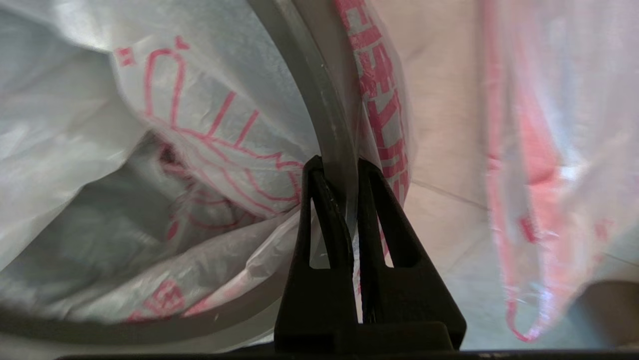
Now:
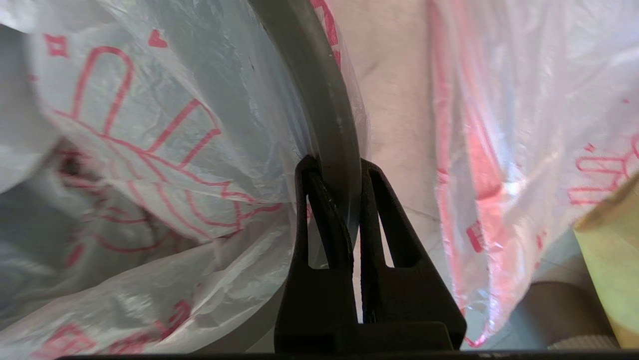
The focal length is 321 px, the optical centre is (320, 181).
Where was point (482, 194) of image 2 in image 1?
[535, 179]
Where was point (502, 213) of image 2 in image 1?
[558, 199]
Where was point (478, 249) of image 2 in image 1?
[531, 238]
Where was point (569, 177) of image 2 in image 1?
out of view
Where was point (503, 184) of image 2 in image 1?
[559, 168]
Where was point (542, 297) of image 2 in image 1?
[609, 296]
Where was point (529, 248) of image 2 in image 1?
[589, 237]
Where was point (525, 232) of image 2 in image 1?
[584, 220]
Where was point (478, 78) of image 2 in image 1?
[532, 56]
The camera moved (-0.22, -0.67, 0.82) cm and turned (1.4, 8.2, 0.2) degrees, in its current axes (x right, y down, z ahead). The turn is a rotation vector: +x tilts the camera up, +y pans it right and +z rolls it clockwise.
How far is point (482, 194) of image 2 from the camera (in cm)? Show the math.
In image 1: (535, 179)
Lens distortion: small
Corrected for the turn = (535, 179) rotated by (-1.4, -8.2, -0.2) degrees = (474, 186)
Shift in x = 474 − 482 = -8 px, too small to triangulate
Estimated depth ≈ 26.7 cm
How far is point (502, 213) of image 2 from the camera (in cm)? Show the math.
In image 1: (558, 199)
Lens distortion: small
Corrected for the turn = (558, 199) rotated by (-1.4, -8.2, -0.2) degrees = (494, 204)
Shift in y = 204 − 213 = -9 px, too small to triangulate
Estimated depth ≈ 27.3 cm
